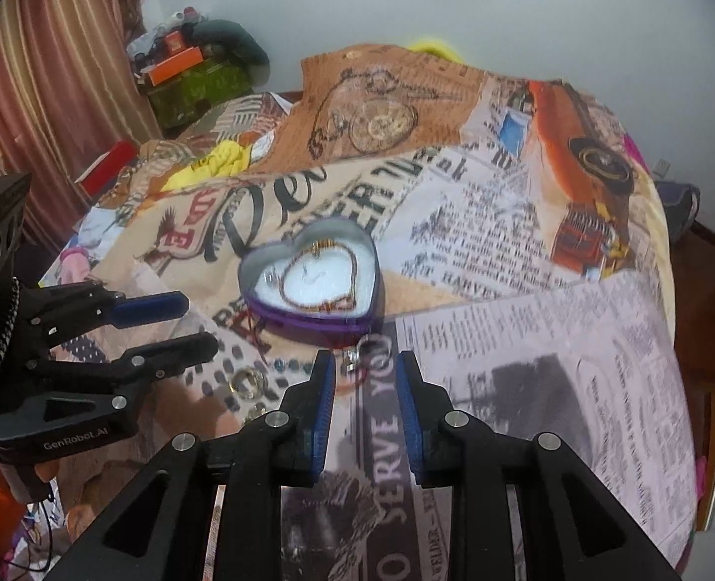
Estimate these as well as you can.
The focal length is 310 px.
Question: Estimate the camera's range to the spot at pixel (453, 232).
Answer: It's about 25.6 cm away.

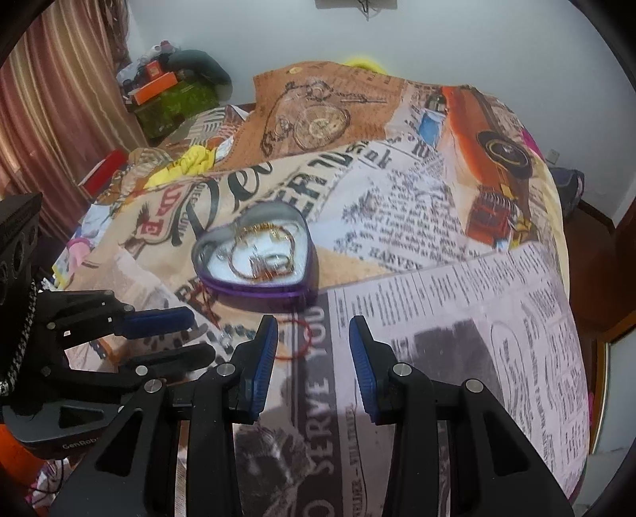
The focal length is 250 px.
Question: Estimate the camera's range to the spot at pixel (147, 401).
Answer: It's about 5.6 cm away.

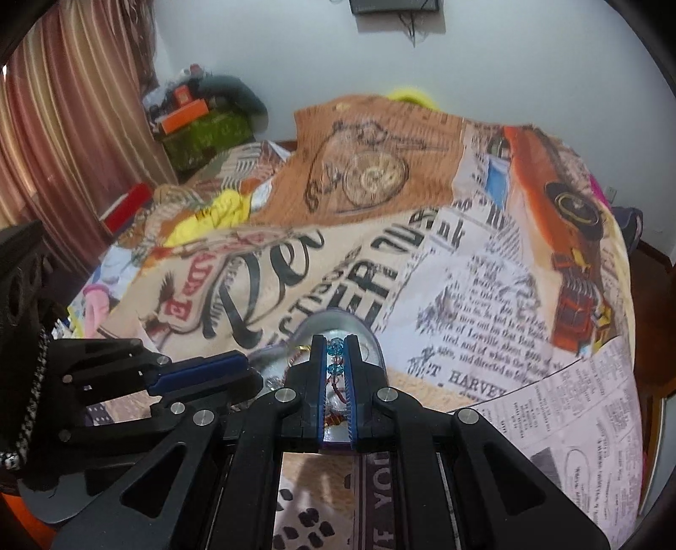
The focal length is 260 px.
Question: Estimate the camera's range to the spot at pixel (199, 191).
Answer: It's about 86.5 cm away.

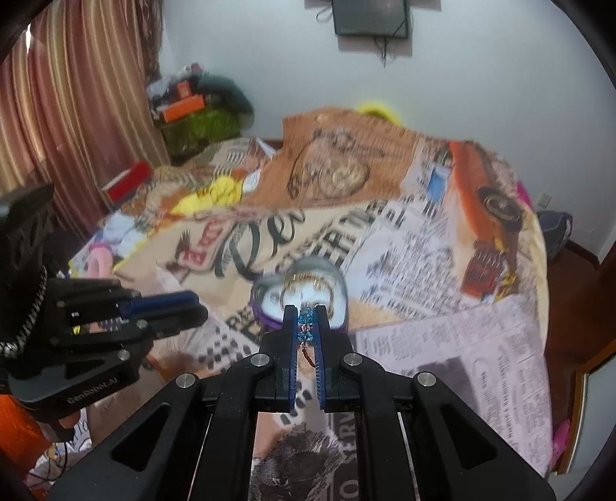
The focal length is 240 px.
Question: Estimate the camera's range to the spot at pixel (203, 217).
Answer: It's about 41.5 cm away.

